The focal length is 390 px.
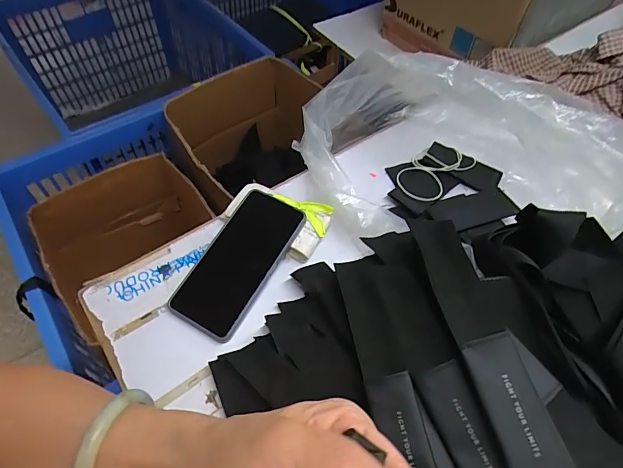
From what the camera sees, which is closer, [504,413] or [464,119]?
[504,413]

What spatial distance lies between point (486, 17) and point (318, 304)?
3.485ft

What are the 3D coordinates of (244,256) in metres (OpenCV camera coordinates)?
(-0.077, 0.026, 0.454)

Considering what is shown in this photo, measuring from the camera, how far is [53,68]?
1.393 meters

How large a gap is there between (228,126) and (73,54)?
69.8cm

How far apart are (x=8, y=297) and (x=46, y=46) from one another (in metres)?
0.844

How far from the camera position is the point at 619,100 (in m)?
0.591

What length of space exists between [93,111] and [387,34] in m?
1.279

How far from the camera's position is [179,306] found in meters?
0.407

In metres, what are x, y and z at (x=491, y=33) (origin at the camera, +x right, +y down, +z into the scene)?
(0.528, -0.586, 1.153)

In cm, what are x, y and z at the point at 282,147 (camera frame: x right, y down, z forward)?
(-9.3, -27.4, 124.7)

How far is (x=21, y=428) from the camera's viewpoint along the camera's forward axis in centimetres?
23.6

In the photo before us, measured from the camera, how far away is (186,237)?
46.6 cm

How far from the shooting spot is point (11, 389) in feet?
0.839

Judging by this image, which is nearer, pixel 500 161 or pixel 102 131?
pixel 500 161

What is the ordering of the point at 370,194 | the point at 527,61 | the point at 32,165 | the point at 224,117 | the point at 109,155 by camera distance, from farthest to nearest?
the point at 224,117
the point at 109,155
the point at 32,165
the point at 527,61
the point at 370,194

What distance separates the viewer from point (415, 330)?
315 mm

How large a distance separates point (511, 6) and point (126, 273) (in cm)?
118.7

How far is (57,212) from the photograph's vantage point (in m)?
0.857

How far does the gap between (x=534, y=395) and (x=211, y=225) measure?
361 mm

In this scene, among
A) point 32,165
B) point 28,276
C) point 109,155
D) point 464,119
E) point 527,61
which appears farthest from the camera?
point 109,155

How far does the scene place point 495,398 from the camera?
10.82 inches

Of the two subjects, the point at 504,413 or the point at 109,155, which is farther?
the point at 109,155
